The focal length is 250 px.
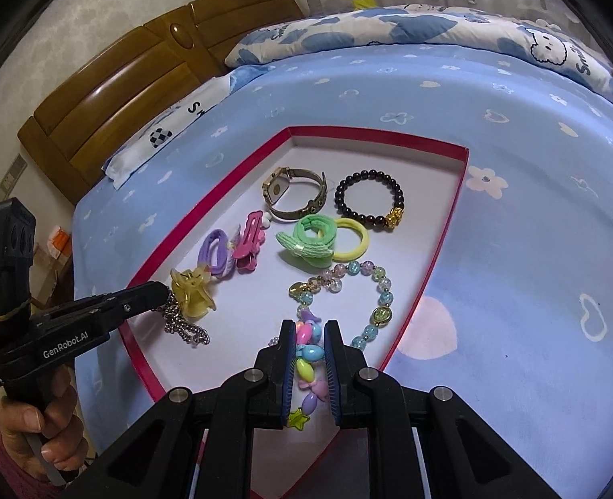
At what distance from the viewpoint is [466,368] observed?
10.0 centimetres

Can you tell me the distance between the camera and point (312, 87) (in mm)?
447

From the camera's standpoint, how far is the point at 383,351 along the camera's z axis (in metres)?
0.122

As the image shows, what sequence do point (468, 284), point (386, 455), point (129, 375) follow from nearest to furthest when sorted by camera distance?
point (386, 455)
point (468, 284)
point (129, 375)

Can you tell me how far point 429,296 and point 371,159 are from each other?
0.155 meters

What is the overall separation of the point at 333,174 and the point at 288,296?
0.131 metres

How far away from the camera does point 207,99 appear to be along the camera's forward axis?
68.1 centimetres

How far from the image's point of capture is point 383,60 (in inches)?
18.12

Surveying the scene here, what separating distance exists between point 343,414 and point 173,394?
5.5 centimetres

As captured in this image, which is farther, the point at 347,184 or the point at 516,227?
the point at 347,184

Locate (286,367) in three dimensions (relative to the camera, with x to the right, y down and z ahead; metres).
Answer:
(-0.007, 0.044, 0.085)

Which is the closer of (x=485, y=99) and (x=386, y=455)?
(x=386, y=455)

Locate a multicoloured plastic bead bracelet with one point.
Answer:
(308, 357)

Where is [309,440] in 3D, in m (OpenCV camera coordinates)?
(0.002, 0.101, 0.102)

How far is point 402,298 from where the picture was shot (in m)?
0.138

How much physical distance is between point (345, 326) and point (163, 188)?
1.356ft

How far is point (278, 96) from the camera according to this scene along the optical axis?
1.578 ft

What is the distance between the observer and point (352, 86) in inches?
15.24
